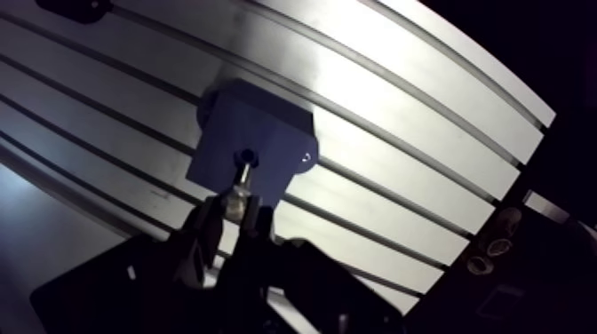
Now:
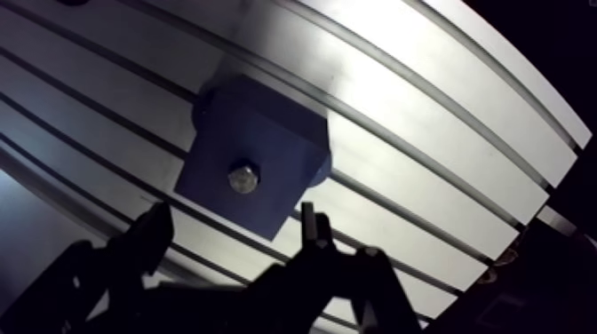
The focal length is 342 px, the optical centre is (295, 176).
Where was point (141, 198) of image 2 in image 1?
[152, 193]
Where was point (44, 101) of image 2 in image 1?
[59, 109]
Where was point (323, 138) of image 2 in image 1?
[310, 129]
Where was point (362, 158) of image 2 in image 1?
[345, 146]
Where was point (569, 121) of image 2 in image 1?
[533, 103]
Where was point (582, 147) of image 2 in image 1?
[547, 126]
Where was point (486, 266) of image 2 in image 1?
[468, 241]
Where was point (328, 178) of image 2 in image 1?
[316, 165]
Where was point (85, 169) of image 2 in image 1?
[99, 169]
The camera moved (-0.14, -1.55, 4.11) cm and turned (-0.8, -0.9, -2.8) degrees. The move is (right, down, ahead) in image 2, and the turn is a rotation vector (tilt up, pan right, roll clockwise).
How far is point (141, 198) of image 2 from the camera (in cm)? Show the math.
Match in image 1: (152, 193)
Lens distortion: too large to triangulate
Estimated depth ≈ 30.3 cm
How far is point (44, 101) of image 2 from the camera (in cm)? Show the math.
Match in image 1: (59, 109)
Lens distortion: too large to triangulate
Estimated depth ≈ 26.5 cm
